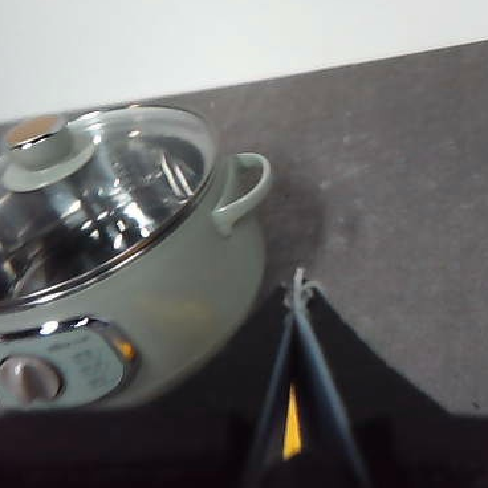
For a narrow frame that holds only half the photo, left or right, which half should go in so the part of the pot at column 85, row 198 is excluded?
Right
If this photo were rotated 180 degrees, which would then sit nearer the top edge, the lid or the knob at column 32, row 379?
The knob
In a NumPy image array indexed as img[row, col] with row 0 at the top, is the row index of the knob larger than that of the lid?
Yes
